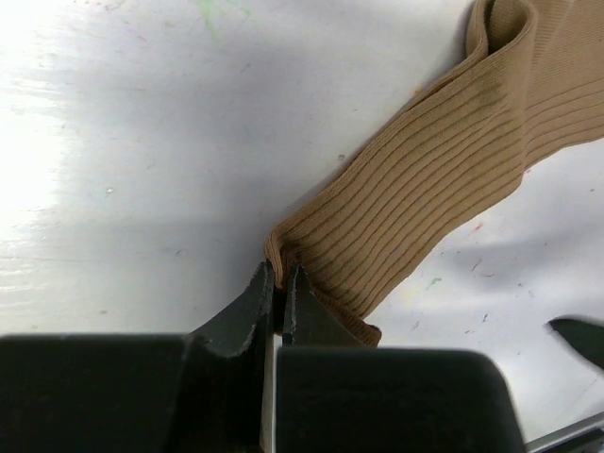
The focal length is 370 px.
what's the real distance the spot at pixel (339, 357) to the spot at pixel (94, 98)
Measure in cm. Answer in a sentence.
The segment joining the spot at pixel (339, 357) and the spot at pixel (94, 98) has a length of 11.3 cm.
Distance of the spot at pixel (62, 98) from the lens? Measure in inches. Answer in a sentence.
From the lens, the spot at pixel (62, 98) is about 4.2 in away.
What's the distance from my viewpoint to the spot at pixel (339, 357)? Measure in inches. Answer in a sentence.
The distance between the lens and the spot at pixel (339, 357) is 1.3 in.
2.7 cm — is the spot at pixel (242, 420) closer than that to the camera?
No.
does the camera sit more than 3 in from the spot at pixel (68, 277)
Yes.
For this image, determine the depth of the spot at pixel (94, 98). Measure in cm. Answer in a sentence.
The camera sees the spot at pixel (94, 98) at a depth of 11.0 cm.
